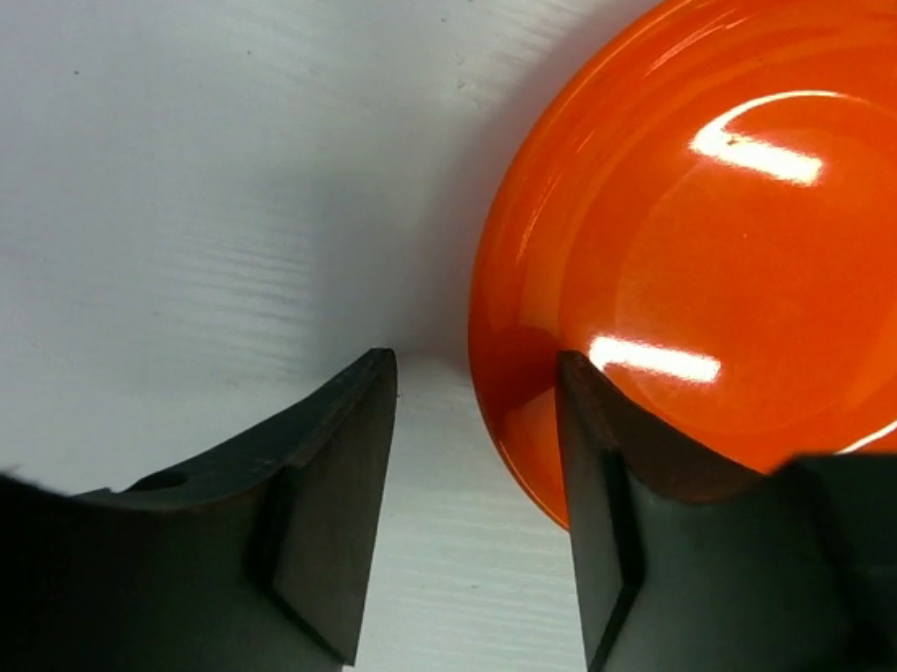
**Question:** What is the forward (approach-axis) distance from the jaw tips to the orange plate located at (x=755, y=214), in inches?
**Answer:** 0.8 inches

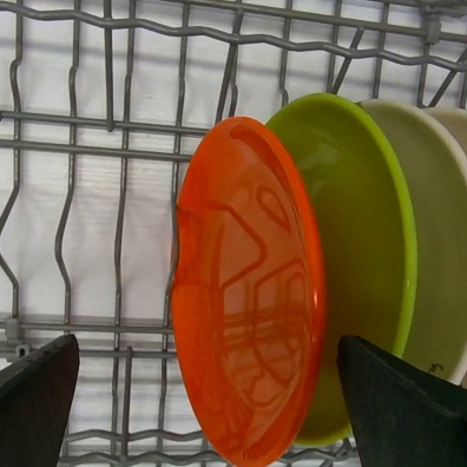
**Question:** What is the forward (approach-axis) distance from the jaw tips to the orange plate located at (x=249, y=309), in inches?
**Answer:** 1.4 inches

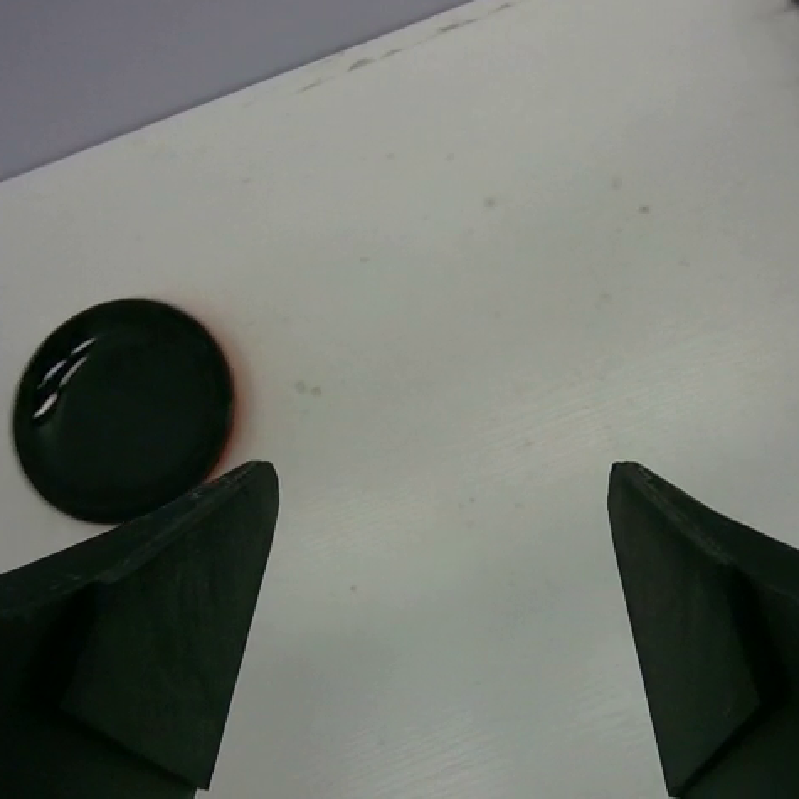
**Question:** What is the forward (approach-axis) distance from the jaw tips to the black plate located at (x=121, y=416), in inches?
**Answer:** 7.2 inches

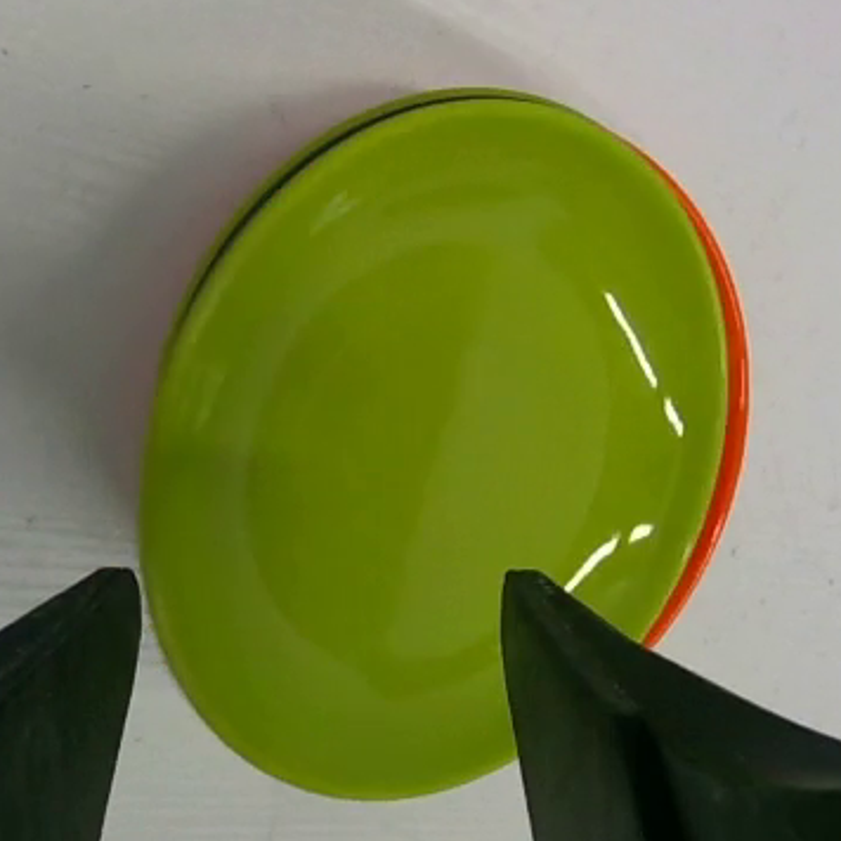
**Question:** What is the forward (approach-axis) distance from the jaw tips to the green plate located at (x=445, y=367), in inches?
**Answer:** 3.0 inches

